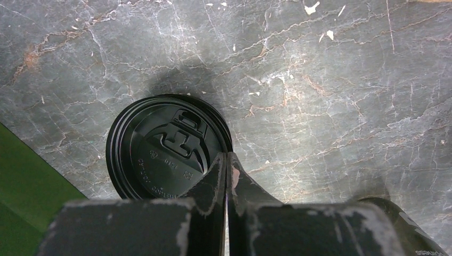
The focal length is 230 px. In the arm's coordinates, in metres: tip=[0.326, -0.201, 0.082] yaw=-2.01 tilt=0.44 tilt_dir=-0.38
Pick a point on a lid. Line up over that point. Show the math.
Lid: at (168, 136)
Where the gripper would land: (227, 140)
Error right in the image ≈ -0.044 m
Error up in the image ≈ 0.004 m
Image right, in the arm's axes = (cos(yaw), sin(yaw)) = (cos(-2.01), sin(-2.01)) = (-0.425, -0.905)
Image up, in the arm's axes = (-sin(yaw), cos(yaw)) = (0.905, -0.425)
Move = error right × image right + error up × image up = -0.044 × (-0.425, -0.905) + 0.004 × (0.905, -0.425) = (0.022, 0.038) m
Target = tip + move = (0.326, -0.201) + (0.022, 0.038) = (0.348, -0.163) m
Distance to move = √(0.022² + 0.038²) = 0.044 m
Lined up before moving (within 0.02 m)? 0.044 ≥ 0.02, so no
